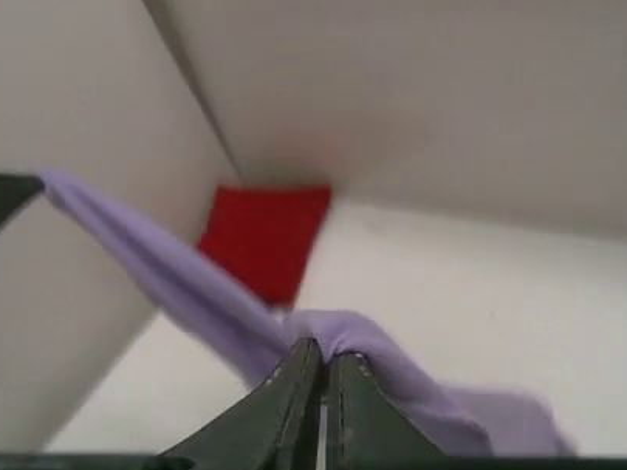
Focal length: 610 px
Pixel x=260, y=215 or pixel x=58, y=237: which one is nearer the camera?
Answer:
pixel x=58, y=237
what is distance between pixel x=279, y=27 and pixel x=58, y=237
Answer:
41.6 centimetres
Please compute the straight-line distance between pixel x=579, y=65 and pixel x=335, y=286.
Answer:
45.5 centimetres
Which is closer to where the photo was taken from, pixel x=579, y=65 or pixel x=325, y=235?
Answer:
pixel x=579, y=65
